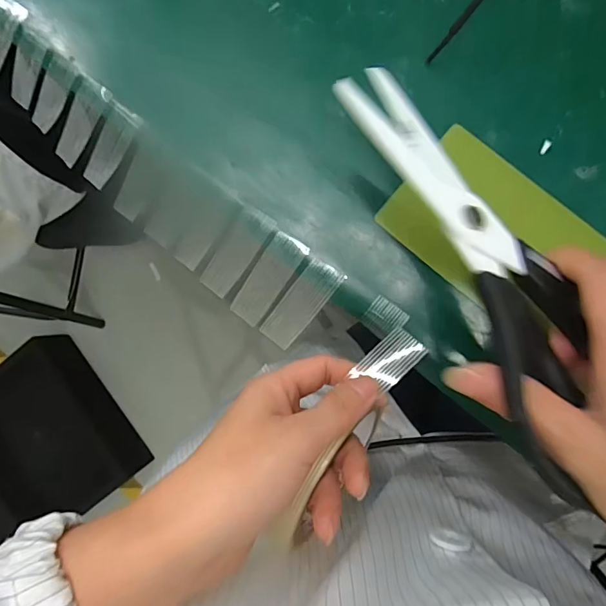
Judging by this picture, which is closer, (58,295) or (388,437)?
(388,437)

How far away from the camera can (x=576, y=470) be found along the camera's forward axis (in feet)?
0.504

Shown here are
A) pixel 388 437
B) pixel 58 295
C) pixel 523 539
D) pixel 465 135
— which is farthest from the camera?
pixel 58 295

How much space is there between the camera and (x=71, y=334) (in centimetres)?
103.1

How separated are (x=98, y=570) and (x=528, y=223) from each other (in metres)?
0.240

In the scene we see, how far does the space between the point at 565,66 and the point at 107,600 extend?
1.016 feet

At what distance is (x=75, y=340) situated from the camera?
103.7cm

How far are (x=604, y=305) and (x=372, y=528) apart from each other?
158 mm

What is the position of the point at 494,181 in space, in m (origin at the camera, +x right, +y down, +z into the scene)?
(0.099, -0.063, 0.229)

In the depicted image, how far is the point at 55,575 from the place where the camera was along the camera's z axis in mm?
149

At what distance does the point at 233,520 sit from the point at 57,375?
0.936 meters

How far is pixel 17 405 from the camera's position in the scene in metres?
0.959

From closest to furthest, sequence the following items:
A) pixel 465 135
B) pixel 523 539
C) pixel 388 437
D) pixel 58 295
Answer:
pixel 465 135 → pixel 523 539 → pixel 388 437 → pixel 58 295

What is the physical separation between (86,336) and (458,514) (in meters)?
0.979

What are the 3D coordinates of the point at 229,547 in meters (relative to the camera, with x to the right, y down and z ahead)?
(-0.028, 0.093, 0.168)

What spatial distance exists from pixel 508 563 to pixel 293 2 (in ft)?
1.077

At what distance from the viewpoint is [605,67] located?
0.223 m

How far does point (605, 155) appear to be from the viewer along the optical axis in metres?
0.220

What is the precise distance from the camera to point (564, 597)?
8.48 inches

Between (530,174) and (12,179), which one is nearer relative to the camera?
(530,174)

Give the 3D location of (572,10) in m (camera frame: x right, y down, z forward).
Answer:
(0.137, -0.149, 0.225)

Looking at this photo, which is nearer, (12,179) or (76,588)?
(76,588)

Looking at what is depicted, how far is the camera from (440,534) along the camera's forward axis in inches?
8.83
